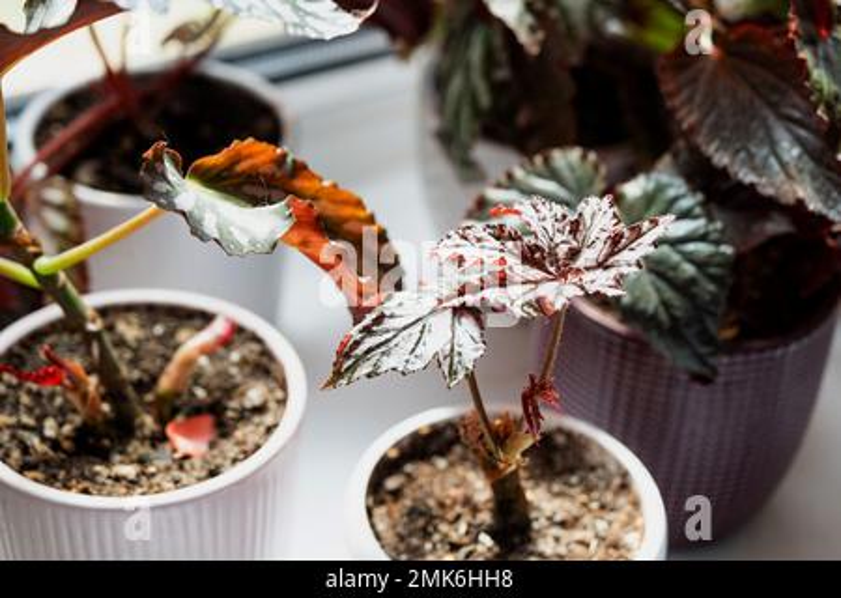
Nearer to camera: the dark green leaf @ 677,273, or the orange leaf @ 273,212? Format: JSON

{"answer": "orange leaf"}

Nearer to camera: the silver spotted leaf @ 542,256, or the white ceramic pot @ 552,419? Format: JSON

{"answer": "silver spotted leaf"}

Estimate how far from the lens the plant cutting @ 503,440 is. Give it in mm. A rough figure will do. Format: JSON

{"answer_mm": 659}

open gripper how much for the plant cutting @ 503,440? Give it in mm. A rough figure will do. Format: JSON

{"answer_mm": 112}

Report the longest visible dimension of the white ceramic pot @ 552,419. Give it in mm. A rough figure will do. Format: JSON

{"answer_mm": 103}

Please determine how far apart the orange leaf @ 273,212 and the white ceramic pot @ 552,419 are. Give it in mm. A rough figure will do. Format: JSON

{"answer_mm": 153}

